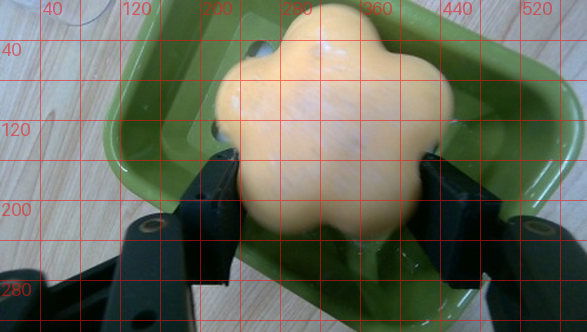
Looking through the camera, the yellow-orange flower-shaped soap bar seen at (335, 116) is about 7.3 cm away.
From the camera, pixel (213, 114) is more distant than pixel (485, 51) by 4.8 cm.
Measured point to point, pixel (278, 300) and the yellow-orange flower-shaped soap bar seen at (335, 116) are 9.8 cm apart.
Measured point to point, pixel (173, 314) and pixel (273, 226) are 3.7 cm apart.
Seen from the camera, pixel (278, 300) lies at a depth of 13.6 cm.
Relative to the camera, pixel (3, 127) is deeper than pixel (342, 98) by 8.2 cm.
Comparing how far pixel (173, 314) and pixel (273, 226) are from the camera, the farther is pixel (273, 226).
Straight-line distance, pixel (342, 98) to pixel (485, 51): 4.1 cm.
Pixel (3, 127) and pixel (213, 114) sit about 12.0 cm from each other.
